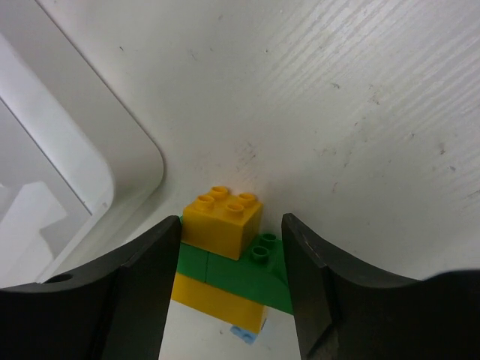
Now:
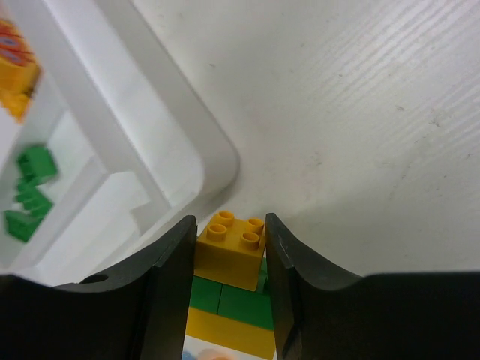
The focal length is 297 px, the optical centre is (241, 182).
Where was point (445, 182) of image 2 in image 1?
[390, 167]
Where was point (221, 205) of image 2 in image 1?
[153, 211]
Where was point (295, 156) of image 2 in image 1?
[226, 149]
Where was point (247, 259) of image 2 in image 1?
moved
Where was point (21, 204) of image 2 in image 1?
out of view
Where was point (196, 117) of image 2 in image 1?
[103, 112]
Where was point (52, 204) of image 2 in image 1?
out of view
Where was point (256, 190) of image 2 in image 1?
[188, 191]
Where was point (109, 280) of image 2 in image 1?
on the gripper
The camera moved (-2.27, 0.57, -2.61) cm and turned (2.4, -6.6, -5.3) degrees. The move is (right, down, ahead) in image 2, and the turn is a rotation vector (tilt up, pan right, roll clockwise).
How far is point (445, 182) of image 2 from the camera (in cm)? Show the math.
Match in image 1: (390, 167)
Lens distortion: small
With the camera's turn undone = (390, 167) rotated by (-2.4, 6.6, 5.3) degrees = (436, 195)
Parallax in y = 195 - 182 = 13 px
Pixels from centre = 195 - 182 = 13 px
Depth = (focal length * move down - pixels from centre * move ahead) / parallax = (297 * 0.57 - 13 * (-2.61)) / 13 = (169.29 - (-33.93)) / 13 = 203.22 / 13 = 15.6 cm
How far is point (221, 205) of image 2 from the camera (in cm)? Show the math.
Match in image 1: (153, 211)
Lens distortion: small
With the camera's turn undone = (153, 211) rotated by (-2.4, 6.6, 5.3) degrees = (186, 216)
Parallax in x = 186 - 221 = -35 px
Pixels from centre = 186 - 241 = -55 px
Depth = (focal length * move right - pixels from centre * move ahead) / parallax = (297 * (-2.27) - (-55) * (-2.61)) / (-35) = (-674.19 - 143.55) / (-35) = -817.74 / (-35) = 23.4 cm
